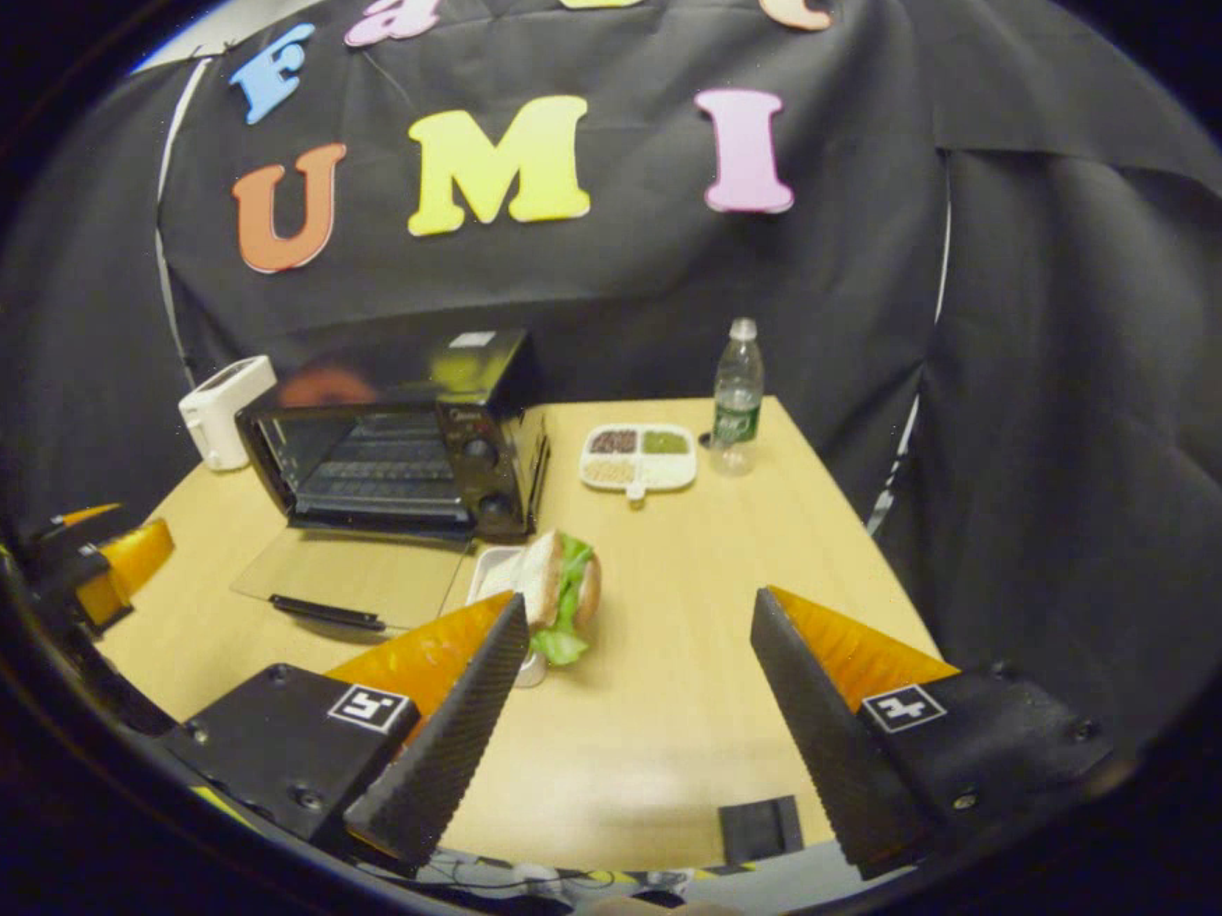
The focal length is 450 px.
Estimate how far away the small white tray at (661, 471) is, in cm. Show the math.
Physical span ≈ 15.8 cm
Edges: (581, 456), (696, 456)
Span in the image = 696 − 581 = 115 px
Distance = focal length × physical span ÷ span in the image = 450 × 15.8 ÷ 115 = 61.8 cm
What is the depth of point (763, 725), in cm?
26.2
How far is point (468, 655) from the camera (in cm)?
9.8
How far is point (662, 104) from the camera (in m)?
0.599
